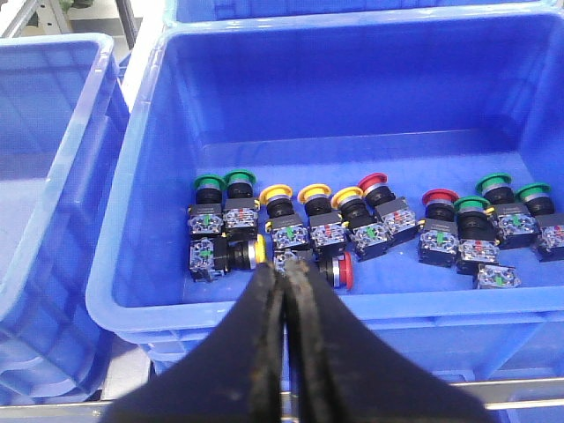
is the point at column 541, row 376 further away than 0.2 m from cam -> Yes.
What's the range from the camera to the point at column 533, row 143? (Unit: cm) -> 50.5 cm.
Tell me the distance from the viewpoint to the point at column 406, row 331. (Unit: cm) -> 28.6 cm.
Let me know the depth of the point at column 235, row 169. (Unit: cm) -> 53.6 cm.
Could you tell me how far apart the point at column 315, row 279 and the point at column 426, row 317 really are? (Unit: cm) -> 18.5 cm.
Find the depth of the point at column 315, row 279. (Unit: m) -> 0.109 m.
